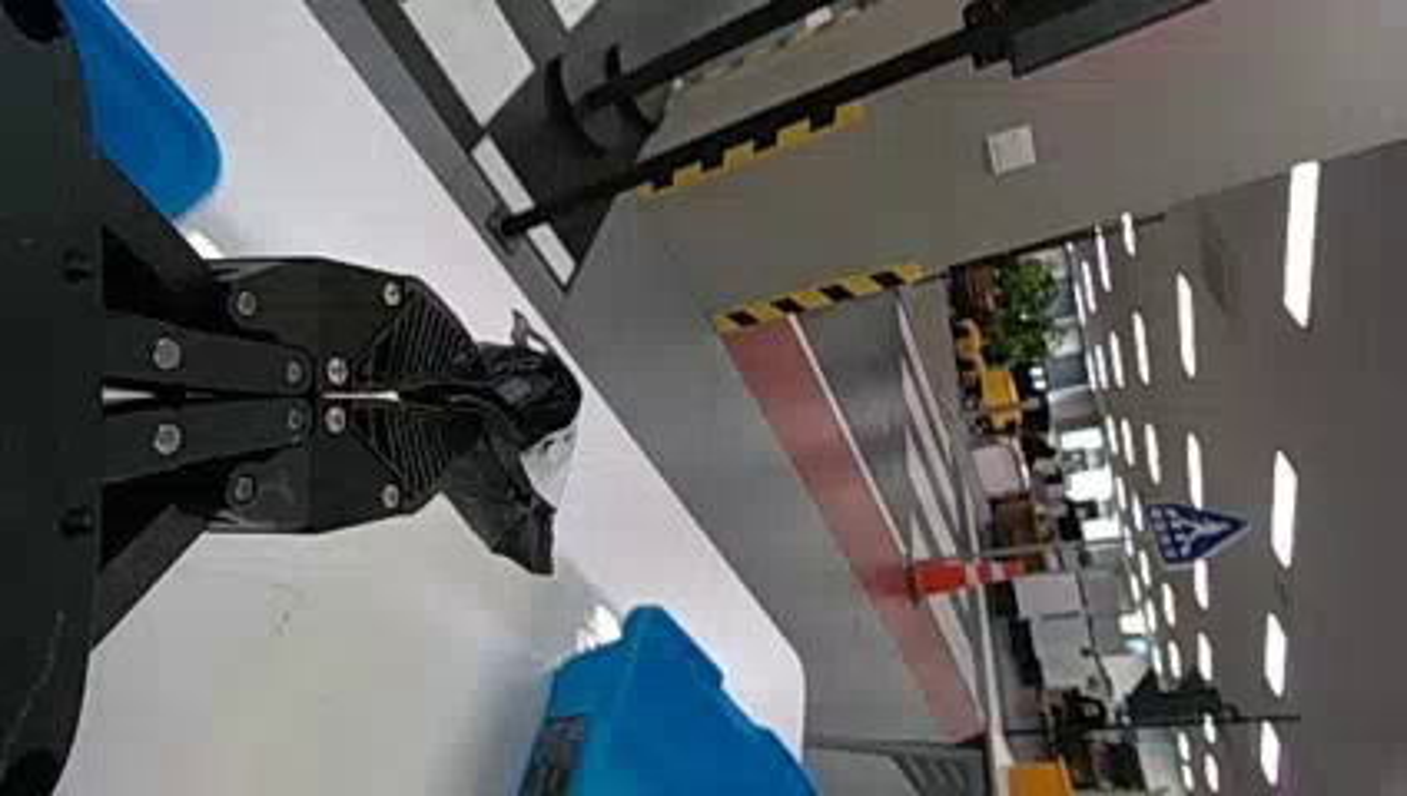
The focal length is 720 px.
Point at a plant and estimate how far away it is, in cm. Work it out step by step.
Position in the image: (1023, 326)
Opposite edges: (995, 311), (1051, 315)
Span in the image = sqrt((1051 - 995)^2 + (315 - 311)^2) = 56 px
Actual span ≈ 69.6 cm
Distance from the camera = focal length * actual span / span in the image = 720 * 69.6 / 56 = 894.9 cm
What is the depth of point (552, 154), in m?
2.044
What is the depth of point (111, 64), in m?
0.235
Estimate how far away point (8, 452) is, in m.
0.087
